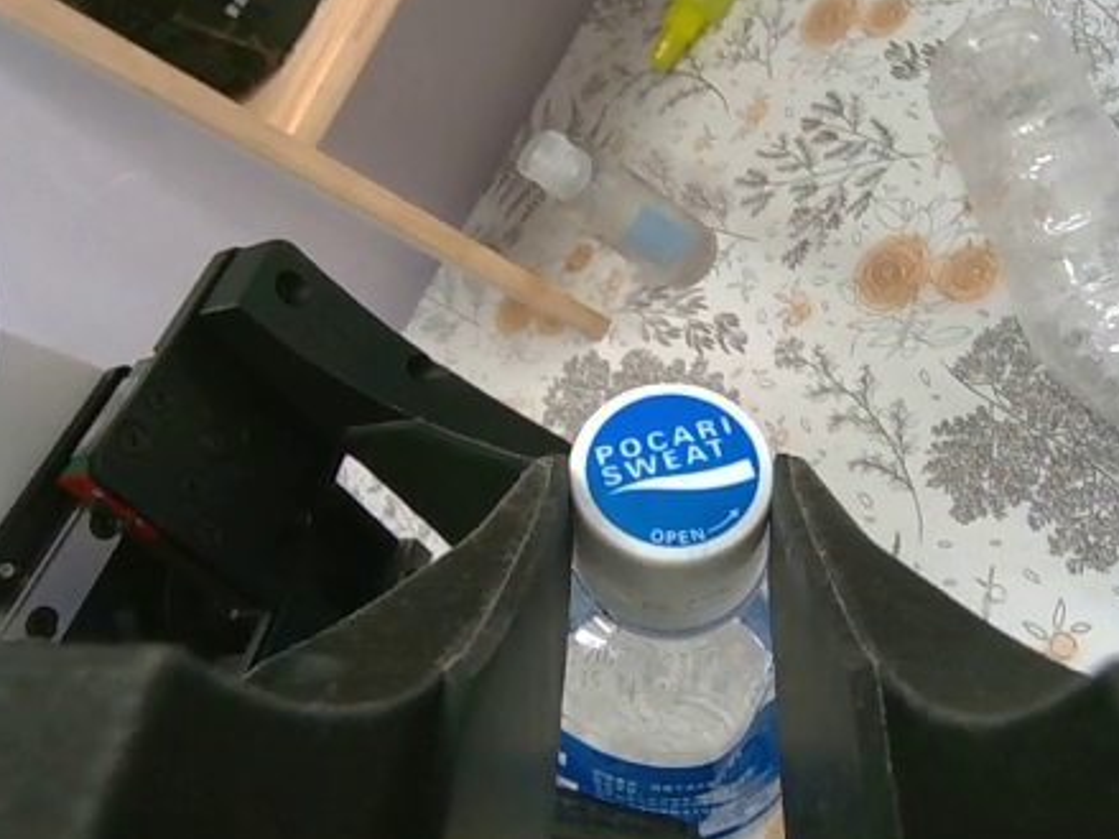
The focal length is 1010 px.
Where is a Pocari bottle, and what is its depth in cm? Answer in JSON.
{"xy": [669, 656], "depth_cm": 15.9}
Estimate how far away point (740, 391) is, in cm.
50.5
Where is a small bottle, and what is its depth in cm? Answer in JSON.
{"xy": [623, 210], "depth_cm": 51.0}
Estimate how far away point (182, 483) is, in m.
0.19
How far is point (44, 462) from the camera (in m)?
0.18
